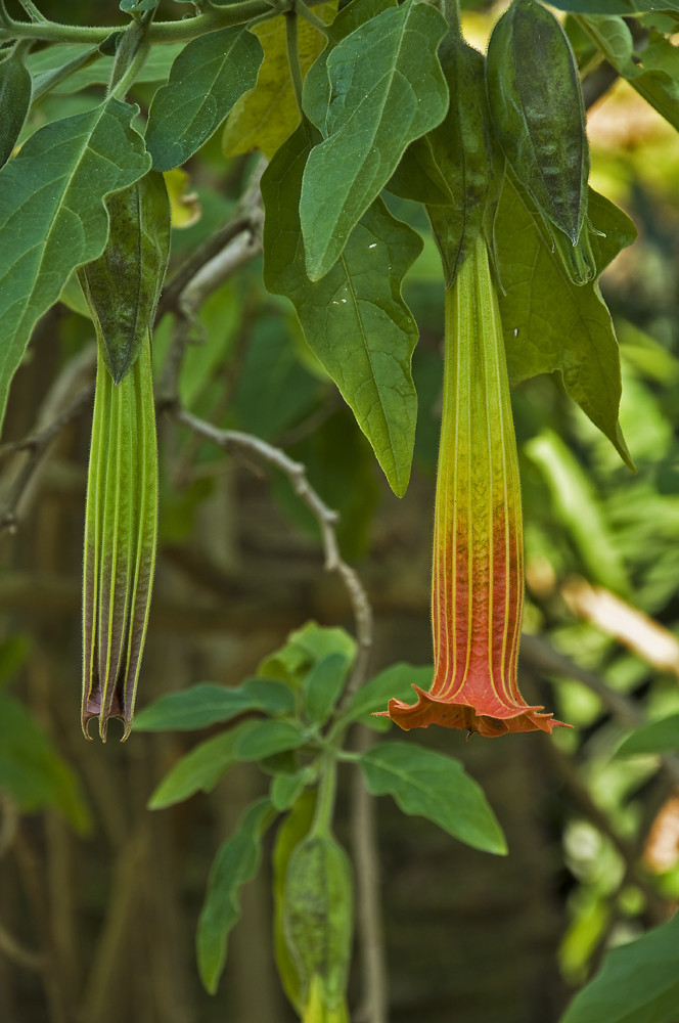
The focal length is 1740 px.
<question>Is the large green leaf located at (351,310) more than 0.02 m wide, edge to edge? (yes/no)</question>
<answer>yes</answer>
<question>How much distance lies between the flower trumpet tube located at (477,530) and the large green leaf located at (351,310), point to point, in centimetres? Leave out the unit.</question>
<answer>9.1</answer>
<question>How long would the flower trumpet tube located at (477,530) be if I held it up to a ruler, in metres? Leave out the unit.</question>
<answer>0.150</answer>
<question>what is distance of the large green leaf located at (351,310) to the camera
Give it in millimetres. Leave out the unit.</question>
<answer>571</answer>
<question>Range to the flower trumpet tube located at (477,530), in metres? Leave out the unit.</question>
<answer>0.530</answer>
